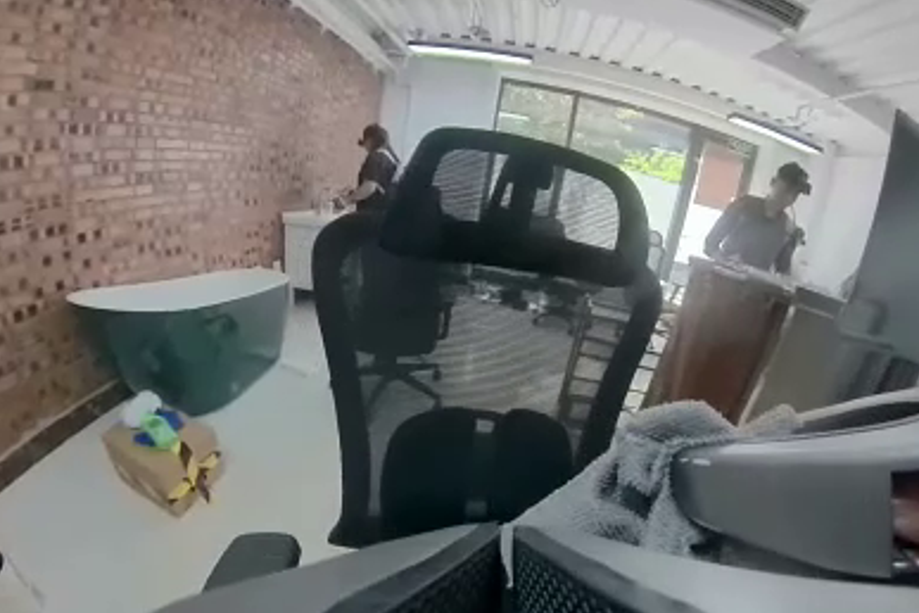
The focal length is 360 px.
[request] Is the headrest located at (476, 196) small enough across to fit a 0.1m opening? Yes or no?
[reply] no
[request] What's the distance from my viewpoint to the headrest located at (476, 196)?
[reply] 40.0cm
